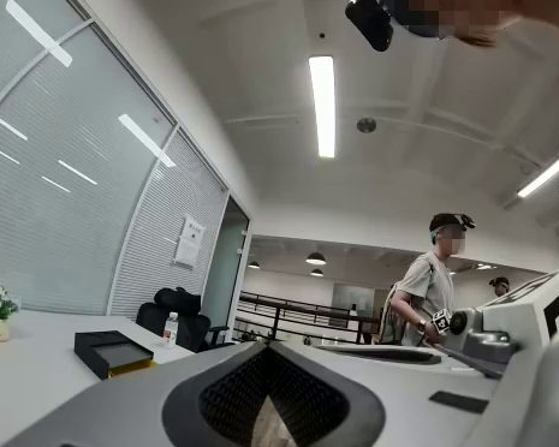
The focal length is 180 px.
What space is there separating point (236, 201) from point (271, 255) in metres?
2.633

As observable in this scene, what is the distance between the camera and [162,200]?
4.650ft

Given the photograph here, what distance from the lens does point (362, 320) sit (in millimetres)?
2623

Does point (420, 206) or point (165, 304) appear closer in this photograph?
point (165, 304)

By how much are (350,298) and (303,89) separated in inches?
183.50

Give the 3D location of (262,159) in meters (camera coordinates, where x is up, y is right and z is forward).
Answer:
(1.238, -0.312, 3.413)

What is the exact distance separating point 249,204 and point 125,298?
2.457 metres

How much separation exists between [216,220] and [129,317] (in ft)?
5.027

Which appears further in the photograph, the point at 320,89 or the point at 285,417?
the point at 320,89

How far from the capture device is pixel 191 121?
1.671 meters

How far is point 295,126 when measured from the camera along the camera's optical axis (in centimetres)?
255.3

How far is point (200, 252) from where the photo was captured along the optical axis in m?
1.971

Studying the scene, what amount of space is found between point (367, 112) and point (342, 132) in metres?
0.488

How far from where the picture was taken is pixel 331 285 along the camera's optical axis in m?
4.561

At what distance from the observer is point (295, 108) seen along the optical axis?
7.238ft

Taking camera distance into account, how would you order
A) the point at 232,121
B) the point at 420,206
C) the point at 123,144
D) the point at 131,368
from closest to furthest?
1. the point at 131,368
2. the point at 123,144
3. the point at 232,121
4. the point at 420,206

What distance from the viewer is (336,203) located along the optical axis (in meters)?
3.271

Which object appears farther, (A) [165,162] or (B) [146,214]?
(A) [165,162]

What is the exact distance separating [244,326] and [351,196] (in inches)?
126.29

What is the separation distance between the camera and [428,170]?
2.680m

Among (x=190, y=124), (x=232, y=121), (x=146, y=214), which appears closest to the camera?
(x=146, y=214)

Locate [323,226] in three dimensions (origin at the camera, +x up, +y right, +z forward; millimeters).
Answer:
(-45, 783, 3154)

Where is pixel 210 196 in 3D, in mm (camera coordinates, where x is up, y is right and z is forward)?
(348, -839, 2151)
